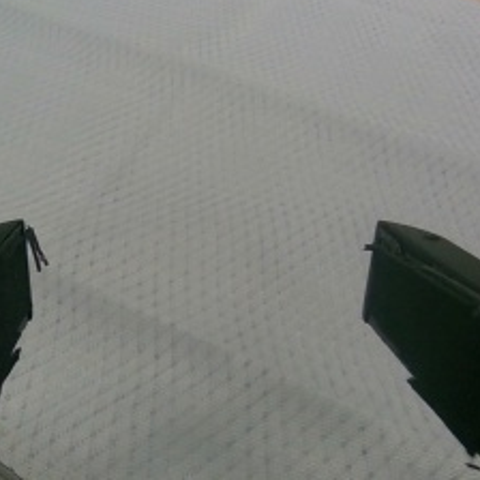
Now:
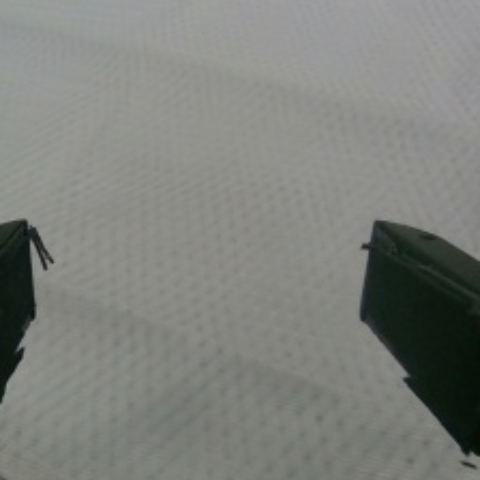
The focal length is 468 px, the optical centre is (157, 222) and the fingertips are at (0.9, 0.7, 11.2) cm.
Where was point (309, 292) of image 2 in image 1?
[334, 314]
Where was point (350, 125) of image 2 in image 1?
[393, 158]
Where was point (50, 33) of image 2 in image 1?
[96, 38]
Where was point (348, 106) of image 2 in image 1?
[391, 139]
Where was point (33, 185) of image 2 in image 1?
[74, 187]
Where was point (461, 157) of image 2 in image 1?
out of view
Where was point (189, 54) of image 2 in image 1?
[234, 73]
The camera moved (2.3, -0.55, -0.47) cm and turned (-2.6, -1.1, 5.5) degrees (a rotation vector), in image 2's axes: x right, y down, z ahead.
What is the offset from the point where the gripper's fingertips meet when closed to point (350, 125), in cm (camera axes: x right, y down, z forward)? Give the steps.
Match in image 1: (393, 158)
Lens distortion: small
Corrected for the turn = (393, 158) rotated by (2.6, 1.1, -5.5) degrees = (398, 112)
Parallax in x = 398 - 350 = 48 px
Pixels from centre = 398 - 157 = 241 px
Depth = (focal length * move right - pixels from centre * move ahead) / parallax = (468 * 2.3 - 241 * (-0.47)) / 48 = (1076.4 - (-113.27)) / 48 = 1189.67 / 48 = 24.8 cm
Right of the camera = (x - centre x) * depth / focal length = (350 - 157) * 24.8 / 468 = 10.2 cm
Down from the camera = (y - centre y) * depth / focal length = (125 - 222) * 24.8 / 468 = -5.1 cm
Offset = (right, down, depth) - fingertips = (10.2, -5.1, 24.8) - (0.9, 0.7, 11.2) = (9.3, -5.8, 13.6) cm
Would closing now pinch that exact spot? no
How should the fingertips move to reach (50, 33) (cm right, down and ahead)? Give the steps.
Match in image 1: (96, 38)
Lens distortion: small
Corrected for the turn = (96, 38) rotated by (2.6, 1.1, -5.5) degrees = (85, 20)
Parallax in x = 85 - 50 = 35 px
Pixels from centre = 85 - 157 = -72 px
Depth = (focal length * move right - pixels from centre * move ahead) / parallax = (468 * 2.3 - (-72) * (-0.47)) / 35 = (1076.4 - 33.84) / 35 = 1042.56 / 35 = 29.8 cm
Right of the camera = (x - centre x) * depth / focal length = (50 - 157) * 29.8 / 468 = -6.8 cm
Down from the camera = (y - centre y) * depth / focal length = (33 - 222) * 29.8 / 468 = -12.0 cm
Offset = (right, down, depth) - fingertips = (-6.8, -12.0, 29.8) - (0.9, 0.7, 11.2) = (-7.7, -12.7, 18.6) cm
Would closing now pinch that exact spot? no
